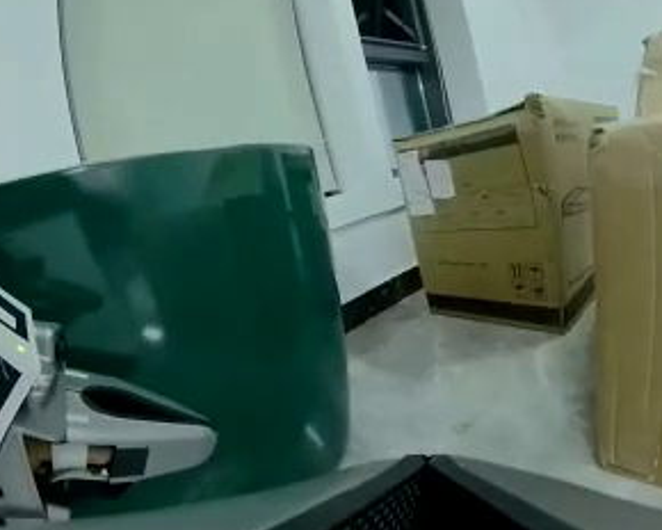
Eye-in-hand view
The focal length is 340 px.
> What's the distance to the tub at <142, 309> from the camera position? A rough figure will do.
Roughly 32cm.
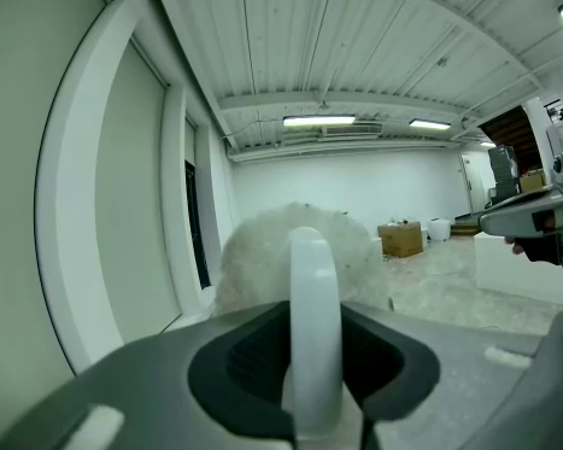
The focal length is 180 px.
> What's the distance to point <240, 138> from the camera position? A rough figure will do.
Roughly 316cm.
